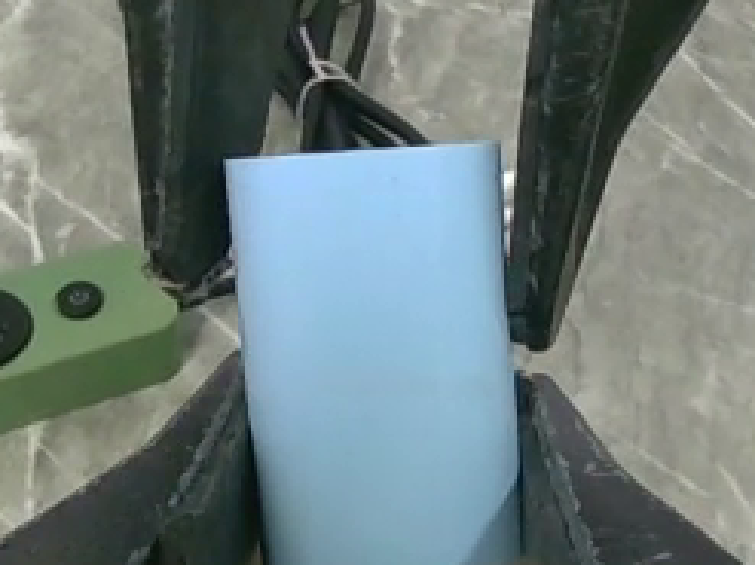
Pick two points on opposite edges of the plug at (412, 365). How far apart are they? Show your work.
Physical span ≈ 2.6 cm
Opposite edges: (244, 376), (510, 360)
Span in pixels = √((510 − 244)² + (376 − 360)²) = 266 px
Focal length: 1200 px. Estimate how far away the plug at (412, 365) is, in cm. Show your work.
Depth = focal length × physical span ÷ span in pixels = 1200 × 2.6 ÷ 266 = 11.7 cm
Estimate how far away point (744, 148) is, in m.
0.57
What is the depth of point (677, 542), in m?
0.09
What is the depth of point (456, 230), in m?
0.11
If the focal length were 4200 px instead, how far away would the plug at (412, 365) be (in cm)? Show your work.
Depth = focal length × physical span ÷ span in pixels = 4200 × 2.6 ÷ 266 = 41.1 cm
